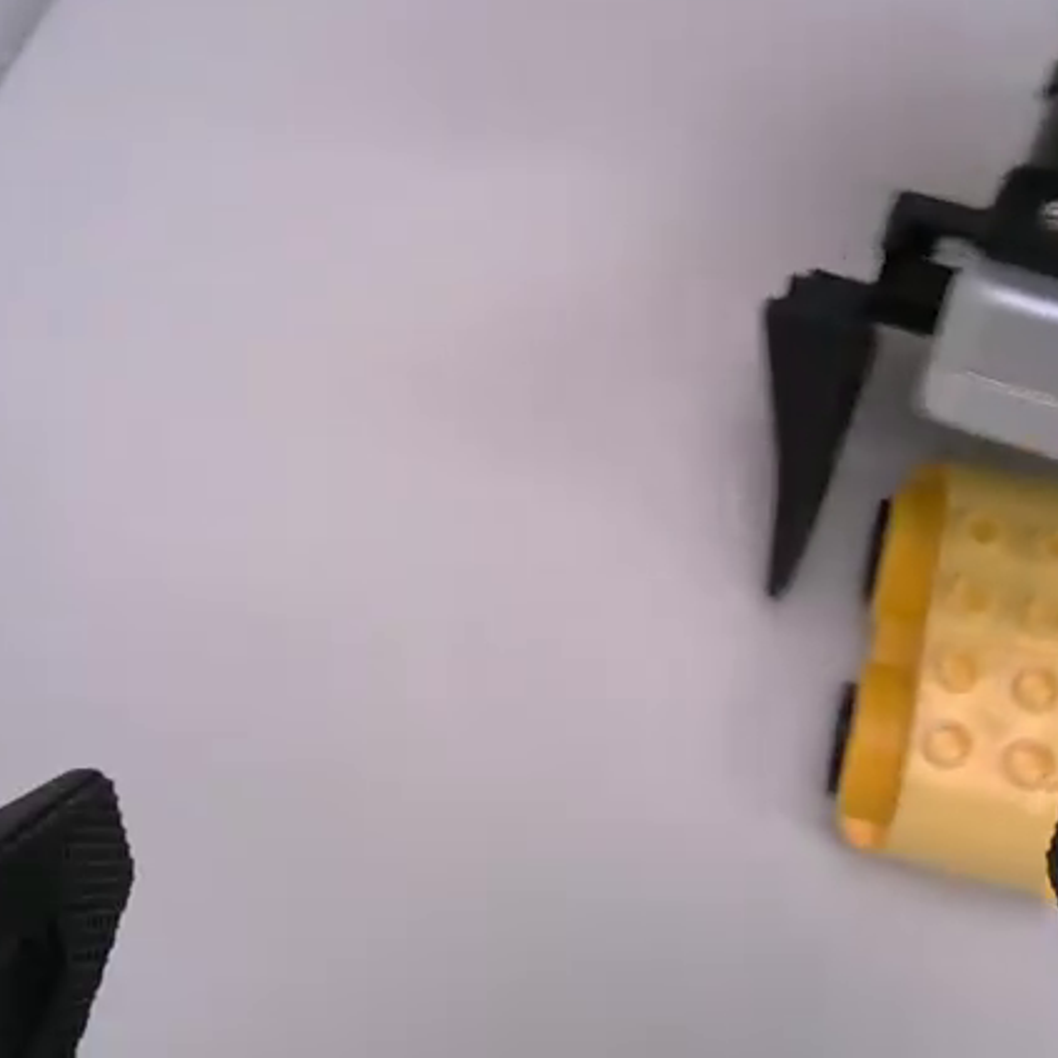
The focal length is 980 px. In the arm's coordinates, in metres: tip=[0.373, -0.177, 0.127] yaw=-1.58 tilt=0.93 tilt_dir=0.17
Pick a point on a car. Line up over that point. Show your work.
Car: pixel (991, 669)
Going straight down, the gripper lands at: (743, 890)
Gap right in the image ≈ 0.059 m
Gap up in the image ≈ 0.041 m
Image right, in the arm's axes = (cos(yaw), sin(yaw)) = (cos(-1.58), sin(-1.58)) = (-0.009, -1.000)
Image up, in the arm's axes = (-sin(yaw), cos(yaw)) = (1.000, -0.009)
Move = gap right × image right + gap up × image up = 0.059 × (-0.009, -1.000) + 0.041 × (1.000, -0.009) = (0.040, -0.059) m
Target = tip + move = (0.373, -0.177) + (0.040, -0.059) = (0.413, -0.236) m
Distance to move = √(0.040² + (-0.059)²) = 0.071 m
Lined up already (within 0.02 m)? 0.071 ≥ 0.02, so no
